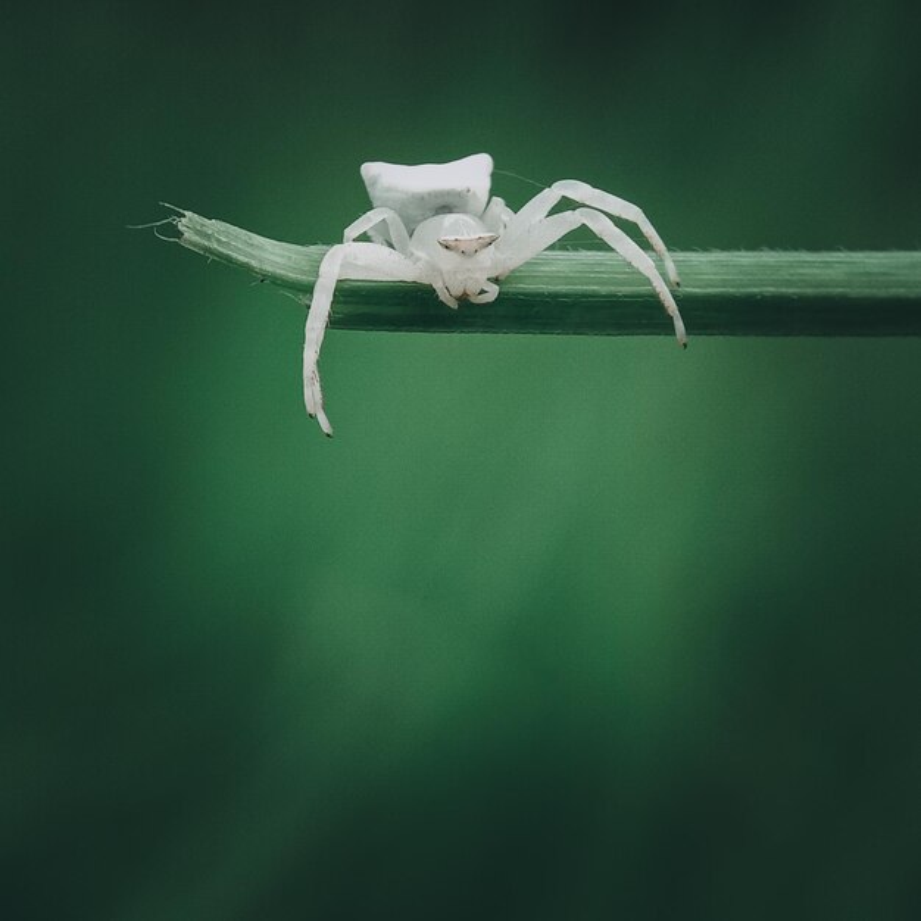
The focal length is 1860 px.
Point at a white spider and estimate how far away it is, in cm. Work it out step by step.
Pixel: (462, 242)
Edge pixels: (321, 265), (642, 212)
Span in the image = sqrt((642 - 321)^2 + (265 - 212)^2) = 325 px
Actual span ≈ 1.5 cm
Distance from the camera = focal length * actual span / span in the image = 1860 * 1.5 / 325 = 8.6 cm
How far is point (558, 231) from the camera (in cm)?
8.7
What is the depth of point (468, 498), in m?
0.109
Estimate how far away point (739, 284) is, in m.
0.068
